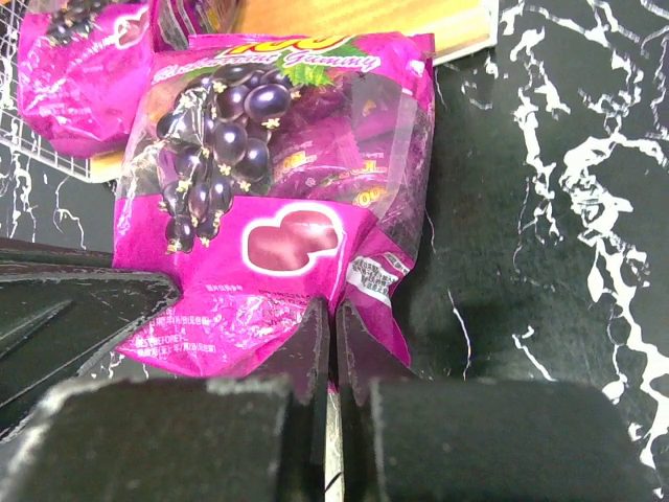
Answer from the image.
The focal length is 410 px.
From this vantage point, how far off is the spot at pixel column 49, row 186?
[A] 333 mm
[B] 702 mm
[C] 1481 mm
[D] 3123 mm
Answer:
[A] 333 mm
From this vantage point, how far off is the spot at pixel column 155, row 49?
[A] 130 mm
[B] 226 mm
Answer:
[B] 226 mm
From this vantage point, how far off is the spot at pixel column 19, row 354?
[A] 215 mm
[B] 126 mm
Answer:
[B] 126 mm
From this vantage point, how far off is the spot at pixel column 317, row 298?
[A] 138 mm
[B] 289 mm
Answer:
[A] 138 mm
From this vantage point, how far off is the spot at pixel column 198, row 109?
[A] 143 mm
[B] 95 mm
Answer:
[A] 143 mm
From this vantage point, how far off is the spot at pixel column 115, row 146?
[A] 861 mm
[B] 1555 mm
[C] 264 mm
[D] 476 mm
Answer:
[C] 264 mm
Give me the range from the camera to the spot at pixel column 9, row 333.
[A] 258 mm
[B] 123 mm
Answer:
[B] 123 mm
